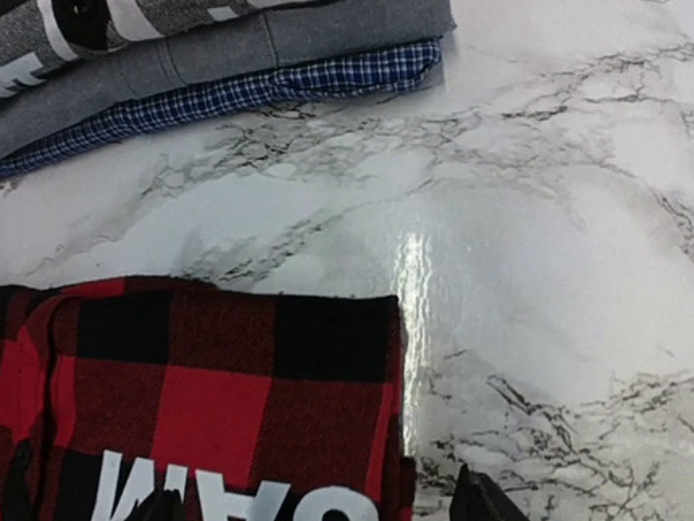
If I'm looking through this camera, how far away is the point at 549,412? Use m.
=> 0.151 m
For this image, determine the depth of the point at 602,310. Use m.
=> 0.156 m
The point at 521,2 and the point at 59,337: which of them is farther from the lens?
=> the point at 521,2
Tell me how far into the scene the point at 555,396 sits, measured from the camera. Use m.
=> 0.152 m
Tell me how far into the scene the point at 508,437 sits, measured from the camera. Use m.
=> 0.151 m
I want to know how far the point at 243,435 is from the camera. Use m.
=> 0.141 m
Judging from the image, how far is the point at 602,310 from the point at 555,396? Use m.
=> 0.037 m
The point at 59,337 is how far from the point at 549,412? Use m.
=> 0.186 m
